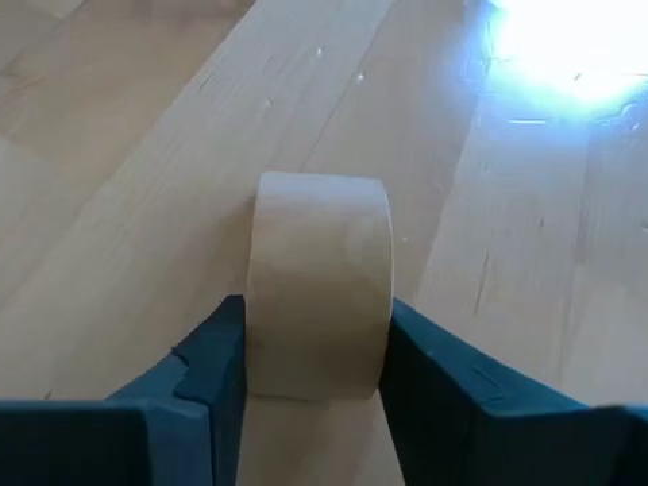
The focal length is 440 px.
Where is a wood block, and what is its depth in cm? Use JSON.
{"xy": [320, 286], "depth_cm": 9.0}
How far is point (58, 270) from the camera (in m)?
0.103
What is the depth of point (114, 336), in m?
0.100
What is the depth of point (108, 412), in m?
0.036
